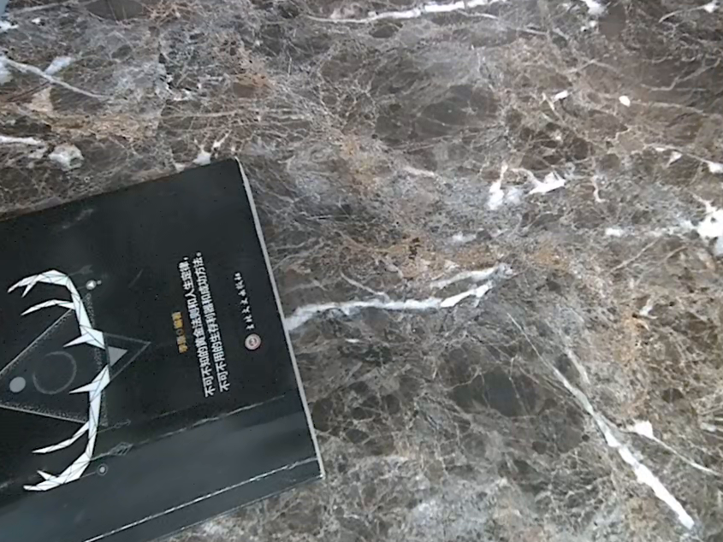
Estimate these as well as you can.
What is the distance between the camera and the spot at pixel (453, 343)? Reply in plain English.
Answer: Measured from the camera, the spot at pixel (453, 343) is 267 mm away.
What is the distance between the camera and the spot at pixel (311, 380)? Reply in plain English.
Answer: Measured from the camera, the spot at pixel (311, 380) is 265 mm away.
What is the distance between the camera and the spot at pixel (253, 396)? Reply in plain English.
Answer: Measured from the camera, the spot at pixel (253, 396) is 248 mm away.
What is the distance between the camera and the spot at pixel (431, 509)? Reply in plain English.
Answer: Measured from the camera, the spot at pixel (431, 509) is 240 mm away.
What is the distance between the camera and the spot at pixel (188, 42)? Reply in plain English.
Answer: Measured from the camera, the spot at pixel (188, 42) is 342 mm away.
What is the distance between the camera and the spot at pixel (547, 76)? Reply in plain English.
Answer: Measured from the camera, the spot at pixel (547, 76) is 323 mm away.
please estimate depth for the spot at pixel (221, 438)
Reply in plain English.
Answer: The range from the camera to the spot at pixel (221, 438) is 242 mm.
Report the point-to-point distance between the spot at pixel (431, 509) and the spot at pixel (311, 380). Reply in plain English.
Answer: The distance of the spot at pixel (431, 509) from the spot at pixel (311, 380) is about 75 mm.
